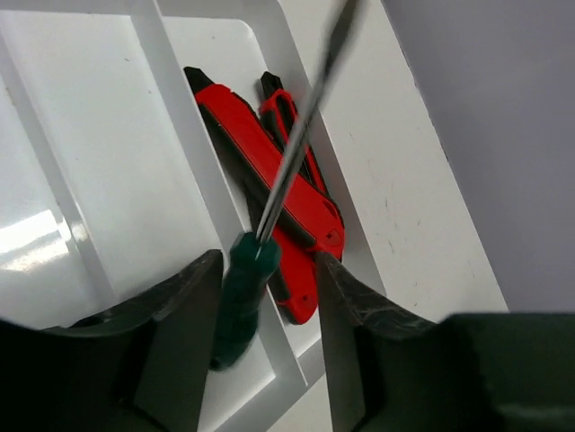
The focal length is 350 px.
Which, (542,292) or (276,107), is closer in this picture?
(276,107)

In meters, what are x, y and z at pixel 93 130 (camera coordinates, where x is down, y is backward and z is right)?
(-0.050, -0.197, -0.105)

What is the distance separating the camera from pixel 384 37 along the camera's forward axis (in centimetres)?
42.4

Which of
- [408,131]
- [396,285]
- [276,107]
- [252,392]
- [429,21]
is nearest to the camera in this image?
[252,392]

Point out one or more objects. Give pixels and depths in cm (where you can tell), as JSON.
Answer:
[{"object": "white tray", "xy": [108, 135], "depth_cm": 20.1}, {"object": "red utility knives", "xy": [260, 153], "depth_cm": 22.9}, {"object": "green-handled screwdriver", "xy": [241, 301]}]

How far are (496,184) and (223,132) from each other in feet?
1.49

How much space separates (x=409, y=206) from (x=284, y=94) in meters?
0.20

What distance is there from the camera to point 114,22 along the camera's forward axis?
0.21 meters

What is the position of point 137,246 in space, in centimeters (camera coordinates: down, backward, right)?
(1.5, -20.2, -8.2)

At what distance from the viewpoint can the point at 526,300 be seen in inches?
21.99

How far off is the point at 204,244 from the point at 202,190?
35 mm

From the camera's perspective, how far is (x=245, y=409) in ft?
0.73

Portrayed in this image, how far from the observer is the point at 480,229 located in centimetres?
55.4

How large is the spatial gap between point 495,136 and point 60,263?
527 mm

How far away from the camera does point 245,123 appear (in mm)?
228

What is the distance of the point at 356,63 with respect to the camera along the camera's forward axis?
1.233 feet

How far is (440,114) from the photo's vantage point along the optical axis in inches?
20.17

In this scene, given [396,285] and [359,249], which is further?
[396,285]
